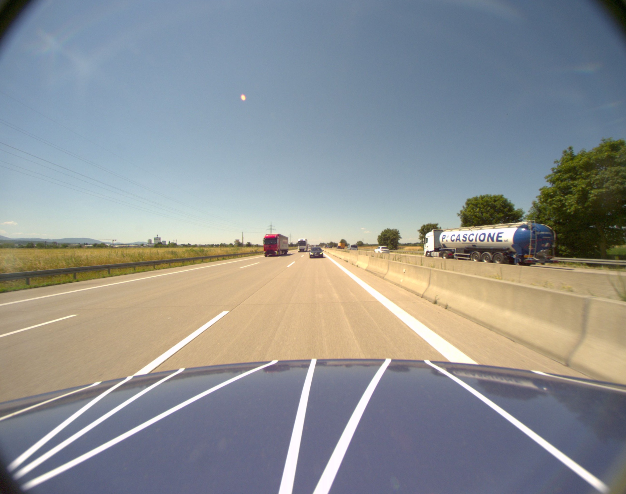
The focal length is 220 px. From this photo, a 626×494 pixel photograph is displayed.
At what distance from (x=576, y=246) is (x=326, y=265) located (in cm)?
1660

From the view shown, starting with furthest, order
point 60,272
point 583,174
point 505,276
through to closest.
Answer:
1. point 583,174
2. point 60,272
3. point 505,276

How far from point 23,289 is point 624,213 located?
40.5 meters

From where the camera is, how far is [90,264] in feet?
52.4

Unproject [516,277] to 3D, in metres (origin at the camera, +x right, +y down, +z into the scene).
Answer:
(5.42, 0.75, 5.89)

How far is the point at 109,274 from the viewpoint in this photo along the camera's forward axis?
1433cm

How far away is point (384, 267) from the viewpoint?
10139 millimetres

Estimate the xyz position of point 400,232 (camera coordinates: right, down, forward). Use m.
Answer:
(30.20, -5.81, 77.27)

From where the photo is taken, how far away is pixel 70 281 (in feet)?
37.9

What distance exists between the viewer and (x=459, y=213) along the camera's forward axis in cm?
3546

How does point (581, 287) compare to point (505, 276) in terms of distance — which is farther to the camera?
point (505, 276)

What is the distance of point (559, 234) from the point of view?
14627 millimetres

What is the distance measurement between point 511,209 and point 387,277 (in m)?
33.8

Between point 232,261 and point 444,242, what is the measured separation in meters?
26.5

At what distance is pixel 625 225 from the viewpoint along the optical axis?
756 inches

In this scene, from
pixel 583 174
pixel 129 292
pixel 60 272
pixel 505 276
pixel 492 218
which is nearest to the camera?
pixel 505 276

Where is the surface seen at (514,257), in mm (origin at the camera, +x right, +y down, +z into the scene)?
(16038, 610, 17609)

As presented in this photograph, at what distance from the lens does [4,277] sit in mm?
9433

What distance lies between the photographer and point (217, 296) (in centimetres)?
784

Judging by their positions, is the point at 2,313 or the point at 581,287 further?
the point at 2,313

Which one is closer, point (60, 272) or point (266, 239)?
point (60, 272)

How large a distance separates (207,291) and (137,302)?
2.13 m

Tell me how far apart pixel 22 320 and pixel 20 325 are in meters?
0.58
